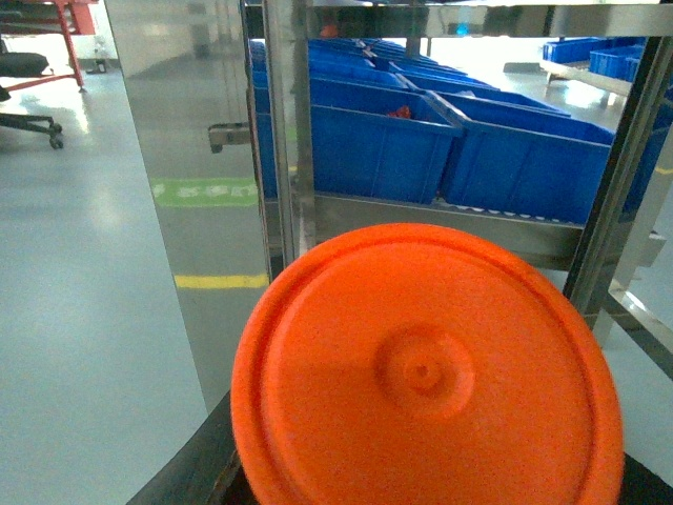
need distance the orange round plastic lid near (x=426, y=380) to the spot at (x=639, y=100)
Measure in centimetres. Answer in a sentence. A straight line from the orange round plastic lid near (x=426, y=380) to the spot at (x=639, y=100) would be 83.4 cm long.
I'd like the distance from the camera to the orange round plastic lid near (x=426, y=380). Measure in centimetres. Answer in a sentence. From the viewpoint of this photo, the orange round plastic lid near (x=426, y=380) is 6.7 cm away.
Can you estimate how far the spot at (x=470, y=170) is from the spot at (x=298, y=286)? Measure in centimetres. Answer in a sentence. The direct distance between the spot at (x=298, y=286) and the spot at (x=470, y=170) works out to 82.3 cm.
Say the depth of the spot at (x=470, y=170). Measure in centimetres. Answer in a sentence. Relative to the camera, the spot at (x=470, y=170) sits at a depth of 82.7 cm.
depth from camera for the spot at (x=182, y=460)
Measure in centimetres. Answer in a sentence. The z-distance from the camera to the spot at (x=182, y=460) is 6.8 cm.
